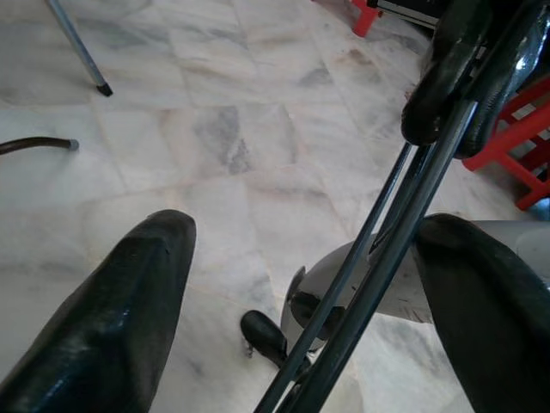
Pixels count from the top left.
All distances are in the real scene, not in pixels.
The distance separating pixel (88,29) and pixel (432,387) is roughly 1393 mm.
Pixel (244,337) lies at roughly 792 mm from the camera.
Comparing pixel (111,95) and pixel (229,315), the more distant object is pixel (111,95).
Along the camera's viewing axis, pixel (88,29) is 1037 mm out.
